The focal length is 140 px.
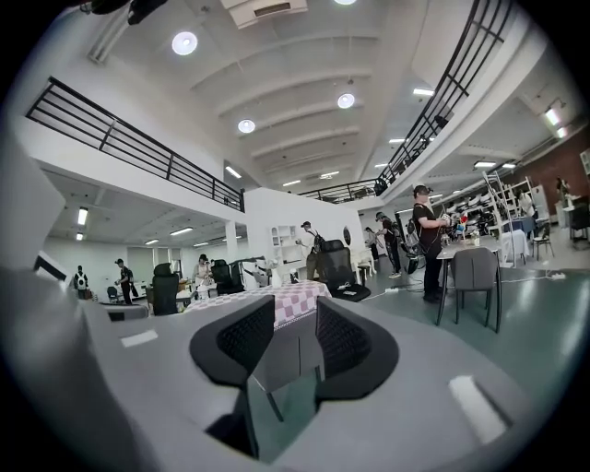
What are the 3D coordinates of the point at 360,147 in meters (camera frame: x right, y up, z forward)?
(3.607, 4.461, 6.391)

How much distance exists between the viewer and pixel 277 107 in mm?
4224

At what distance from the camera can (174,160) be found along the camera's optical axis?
2484mm

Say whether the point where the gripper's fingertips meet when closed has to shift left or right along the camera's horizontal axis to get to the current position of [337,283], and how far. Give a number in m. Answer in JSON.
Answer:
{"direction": "right", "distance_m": 0.650}

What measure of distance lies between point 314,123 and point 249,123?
10.547 feet

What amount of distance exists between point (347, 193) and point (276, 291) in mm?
6255

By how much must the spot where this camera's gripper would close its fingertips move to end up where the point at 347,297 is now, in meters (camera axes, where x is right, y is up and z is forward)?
(0.644, -0.742, 1.401)

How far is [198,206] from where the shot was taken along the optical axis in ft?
9.70

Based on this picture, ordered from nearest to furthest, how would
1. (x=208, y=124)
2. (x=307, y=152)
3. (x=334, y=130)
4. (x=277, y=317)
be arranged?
(x=277, y=317)
(x=208, y=124)
(x=334, y=130)
(x=307, y=152)

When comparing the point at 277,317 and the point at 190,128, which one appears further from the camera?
the point at 190,128

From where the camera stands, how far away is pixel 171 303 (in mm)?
1201

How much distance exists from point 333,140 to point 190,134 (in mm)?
6182

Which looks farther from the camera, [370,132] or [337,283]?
[370,132]

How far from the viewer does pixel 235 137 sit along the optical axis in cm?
516.0

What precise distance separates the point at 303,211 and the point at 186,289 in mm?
3956

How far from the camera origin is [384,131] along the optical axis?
14.988ft

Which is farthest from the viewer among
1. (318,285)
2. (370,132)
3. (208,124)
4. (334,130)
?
(334,130)

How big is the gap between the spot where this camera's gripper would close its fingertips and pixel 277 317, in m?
0.99

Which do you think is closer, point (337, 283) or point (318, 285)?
point (318, 285)

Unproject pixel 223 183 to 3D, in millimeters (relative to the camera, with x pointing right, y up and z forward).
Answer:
(-2414, 1617, 4349)

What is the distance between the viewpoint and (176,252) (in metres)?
6.29

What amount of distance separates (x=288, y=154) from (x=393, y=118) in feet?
17.15

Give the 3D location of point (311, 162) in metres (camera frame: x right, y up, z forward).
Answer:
(0.995, 3.916, 7.466)

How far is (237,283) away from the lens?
10.943ft

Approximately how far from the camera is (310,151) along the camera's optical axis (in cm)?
674.3

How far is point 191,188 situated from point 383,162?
948.1cm

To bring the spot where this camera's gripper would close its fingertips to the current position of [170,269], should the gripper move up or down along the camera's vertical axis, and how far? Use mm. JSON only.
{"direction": "down", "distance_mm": 431}
